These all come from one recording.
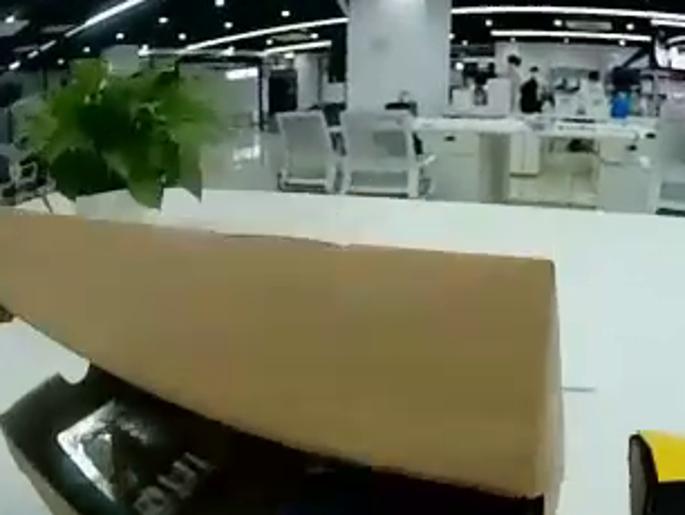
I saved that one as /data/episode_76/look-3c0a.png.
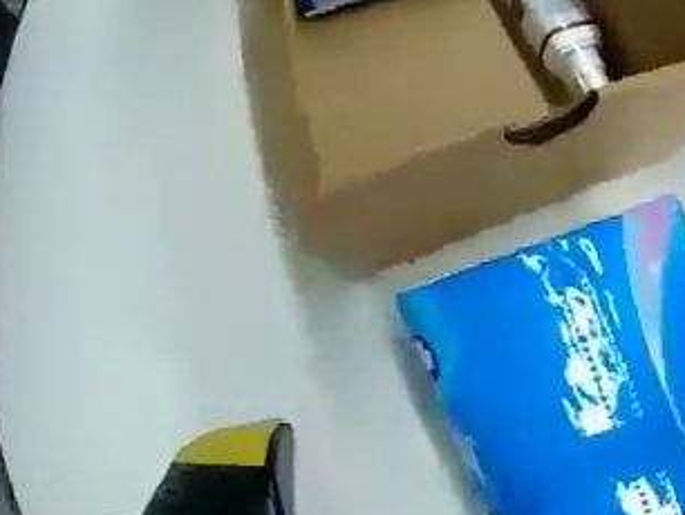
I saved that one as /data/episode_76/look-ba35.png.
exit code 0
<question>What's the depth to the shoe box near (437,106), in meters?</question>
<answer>0.21</answer>
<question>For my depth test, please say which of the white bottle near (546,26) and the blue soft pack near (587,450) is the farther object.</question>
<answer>white bottle</answer>
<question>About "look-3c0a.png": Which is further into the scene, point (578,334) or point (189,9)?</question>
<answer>point (189,9)</answer>
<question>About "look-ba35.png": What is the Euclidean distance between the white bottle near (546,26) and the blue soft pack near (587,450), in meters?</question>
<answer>0.18</answer>
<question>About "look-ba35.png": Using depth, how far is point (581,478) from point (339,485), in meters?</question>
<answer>0.11</answer>
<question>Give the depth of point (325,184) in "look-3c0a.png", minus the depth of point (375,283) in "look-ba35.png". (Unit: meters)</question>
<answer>2.95</answer>
